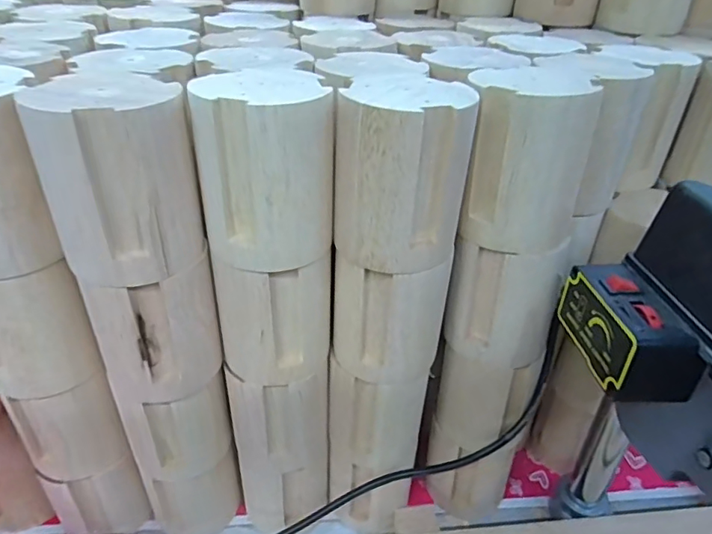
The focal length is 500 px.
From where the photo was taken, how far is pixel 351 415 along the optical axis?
392 millimetres

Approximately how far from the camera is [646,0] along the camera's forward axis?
448 mm

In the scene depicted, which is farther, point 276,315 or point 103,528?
point 103,528

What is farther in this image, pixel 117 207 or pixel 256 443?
pixel 256 443

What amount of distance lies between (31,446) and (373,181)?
1.103 feet

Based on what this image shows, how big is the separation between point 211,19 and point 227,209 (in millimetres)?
272

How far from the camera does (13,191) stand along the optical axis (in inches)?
10.53

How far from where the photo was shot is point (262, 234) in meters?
0.282

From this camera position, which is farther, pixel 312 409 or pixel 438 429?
pixel 438 429

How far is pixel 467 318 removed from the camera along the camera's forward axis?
1.212ft

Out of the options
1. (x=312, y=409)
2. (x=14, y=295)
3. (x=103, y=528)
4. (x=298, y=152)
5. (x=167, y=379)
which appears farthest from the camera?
(x=103, y=528)

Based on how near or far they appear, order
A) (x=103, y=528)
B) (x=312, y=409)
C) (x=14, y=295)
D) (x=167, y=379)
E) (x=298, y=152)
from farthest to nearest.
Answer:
(x=103, y=528), (x=312, y=409), (x=167, y=379), (x=14, y=295), (x=298, y=152)

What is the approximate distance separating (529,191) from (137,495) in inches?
15.82

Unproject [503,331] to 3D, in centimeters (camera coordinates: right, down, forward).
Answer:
(10.6, 4.6, 35.6)

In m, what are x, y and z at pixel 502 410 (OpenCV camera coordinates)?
(0.117, 0.115, 0.398)

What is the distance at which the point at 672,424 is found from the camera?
296 millimetres

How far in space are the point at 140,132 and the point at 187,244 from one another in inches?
2.98

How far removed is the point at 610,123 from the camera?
33.4 centimetres

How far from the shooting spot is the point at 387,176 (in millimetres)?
269

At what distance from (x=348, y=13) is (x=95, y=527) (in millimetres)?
541

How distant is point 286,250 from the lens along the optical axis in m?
0.295

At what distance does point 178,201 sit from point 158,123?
0.153ft

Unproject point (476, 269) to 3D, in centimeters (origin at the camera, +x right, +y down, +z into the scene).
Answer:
(8.3, 0.2, 34.3)
